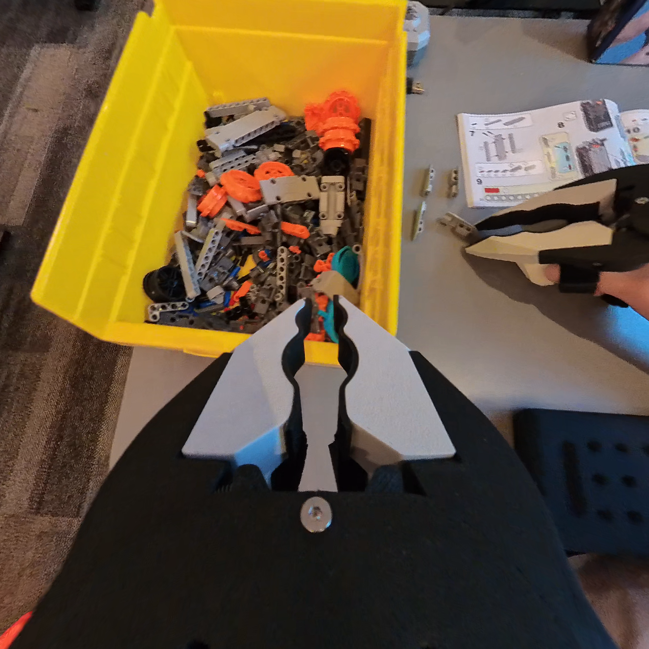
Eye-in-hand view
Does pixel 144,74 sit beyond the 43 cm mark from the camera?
No.
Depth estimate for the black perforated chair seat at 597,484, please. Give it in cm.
20.9 cm.
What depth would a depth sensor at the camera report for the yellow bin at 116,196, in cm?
20.4 cm.
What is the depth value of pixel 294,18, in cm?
23.5 cm.
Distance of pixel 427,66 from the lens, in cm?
33.9 cm.
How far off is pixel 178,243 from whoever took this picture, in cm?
25.1 cm.
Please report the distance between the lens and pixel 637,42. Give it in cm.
31.4 cm.
